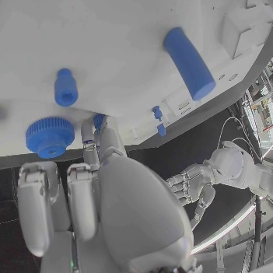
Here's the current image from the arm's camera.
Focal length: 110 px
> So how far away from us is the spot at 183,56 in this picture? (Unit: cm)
Somewhere near 6.5 centimetres.
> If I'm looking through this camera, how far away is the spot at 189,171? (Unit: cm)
I'd say 28.2 centimetres.
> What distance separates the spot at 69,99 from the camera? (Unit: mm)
53 millimetres from the camera.
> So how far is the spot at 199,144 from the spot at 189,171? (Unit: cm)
approx 66.0 centimetres
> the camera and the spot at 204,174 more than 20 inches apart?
No
